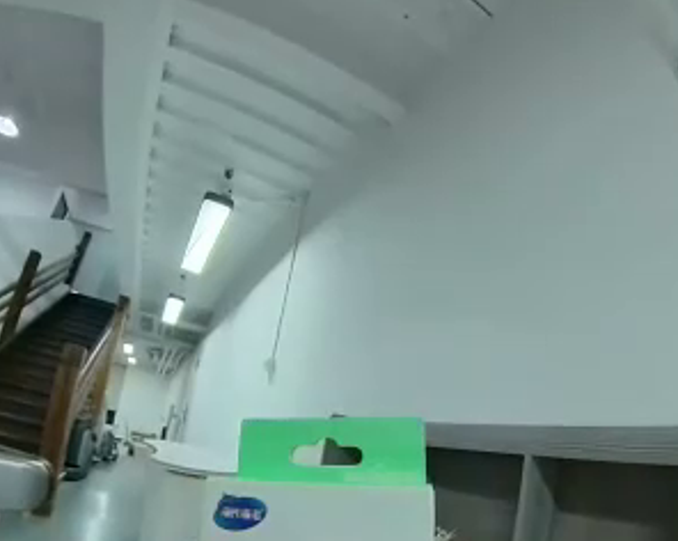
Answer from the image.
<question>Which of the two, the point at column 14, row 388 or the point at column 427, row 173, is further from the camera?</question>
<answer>The point at column 14, row 388 is further away.</answer>
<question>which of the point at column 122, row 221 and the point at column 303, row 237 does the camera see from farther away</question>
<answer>The farther one is the point at column 122, row 221.</answer>
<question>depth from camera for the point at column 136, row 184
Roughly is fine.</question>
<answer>About 2.2 m from the camera.</answer>
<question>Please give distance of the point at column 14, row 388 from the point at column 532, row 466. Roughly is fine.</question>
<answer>Roughly 4.1 m.</answer>
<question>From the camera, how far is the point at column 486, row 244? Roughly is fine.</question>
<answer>Looks like 0.9 m.</answer>
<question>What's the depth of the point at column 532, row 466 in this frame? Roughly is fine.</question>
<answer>0.4 m, roughly.</answer>
